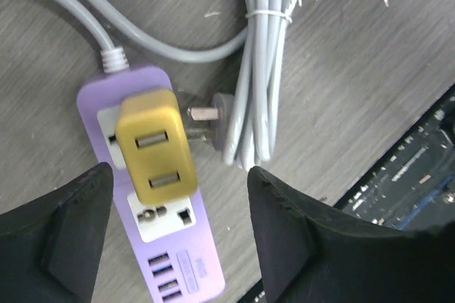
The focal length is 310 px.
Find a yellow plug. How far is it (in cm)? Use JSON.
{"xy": [149, 128], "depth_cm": 11.7}
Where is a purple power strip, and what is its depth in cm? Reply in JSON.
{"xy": [176, 256], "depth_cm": 19.0}
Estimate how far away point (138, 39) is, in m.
0.163
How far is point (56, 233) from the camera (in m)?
0.084
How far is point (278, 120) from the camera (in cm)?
21.4
